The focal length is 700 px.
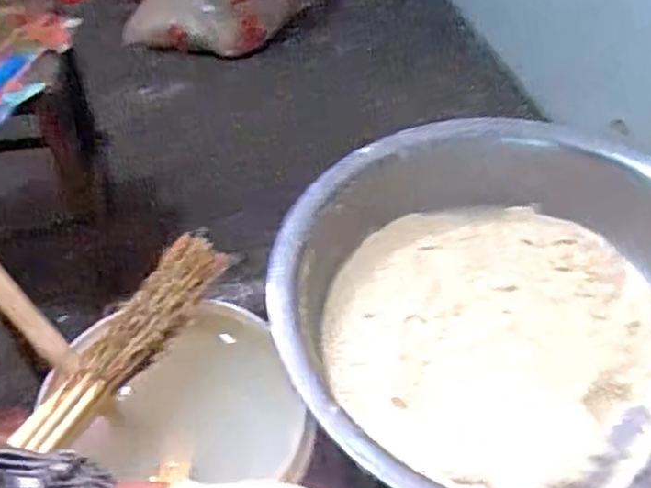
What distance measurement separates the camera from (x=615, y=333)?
2.737ft

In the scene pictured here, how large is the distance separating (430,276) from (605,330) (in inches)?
8.53

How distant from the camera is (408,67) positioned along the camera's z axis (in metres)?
1.403

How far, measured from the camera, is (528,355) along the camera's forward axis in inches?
31.58

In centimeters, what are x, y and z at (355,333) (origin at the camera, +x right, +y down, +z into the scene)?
(3.5, 10.5, 81.2)

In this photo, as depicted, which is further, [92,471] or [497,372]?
[497,372]

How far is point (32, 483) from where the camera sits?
402 millimetres

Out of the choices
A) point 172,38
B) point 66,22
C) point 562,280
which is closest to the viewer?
point 562,280

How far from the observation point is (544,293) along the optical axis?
2.785ft

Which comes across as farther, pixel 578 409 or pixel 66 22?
pixel 66 22

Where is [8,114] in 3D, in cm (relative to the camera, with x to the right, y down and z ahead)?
(-40.0, -16.4, 88.1)

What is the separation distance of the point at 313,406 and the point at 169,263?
0.211m

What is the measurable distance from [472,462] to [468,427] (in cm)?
3.9

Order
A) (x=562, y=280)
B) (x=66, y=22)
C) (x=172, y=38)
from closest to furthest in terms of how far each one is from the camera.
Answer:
(x=562, y=280) → (x=66, y=22) → (x=172, y=38)

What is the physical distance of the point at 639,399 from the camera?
0.811m

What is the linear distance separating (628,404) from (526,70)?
77.5cm

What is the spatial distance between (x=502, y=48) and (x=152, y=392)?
935 mm

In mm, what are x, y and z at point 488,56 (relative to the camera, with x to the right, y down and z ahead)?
(315, -363, 1358)

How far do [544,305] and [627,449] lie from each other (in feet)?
0.599

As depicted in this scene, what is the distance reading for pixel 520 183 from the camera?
94.9 centimetres

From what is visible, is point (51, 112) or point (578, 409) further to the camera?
point (51, 112)

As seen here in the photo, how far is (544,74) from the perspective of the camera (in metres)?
1.350

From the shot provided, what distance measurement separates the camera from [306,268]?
74.9cm
